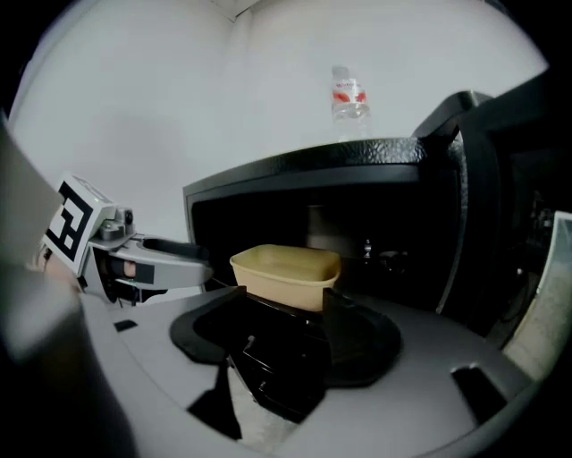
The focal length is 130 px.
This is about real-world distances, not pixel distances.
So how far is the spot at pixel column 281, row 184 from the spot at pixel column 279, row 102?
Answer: 56.2 cm
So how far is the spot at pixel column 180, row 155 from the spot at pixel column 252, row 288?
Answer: 59.7 cm
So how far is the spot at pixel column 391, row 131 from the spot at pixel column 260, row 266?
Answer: 49.7 cm
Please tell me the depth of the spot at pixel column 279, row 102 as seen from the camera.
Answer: 43.5 cm
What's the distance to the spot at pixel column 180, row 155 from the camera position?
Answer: 42.5 cm
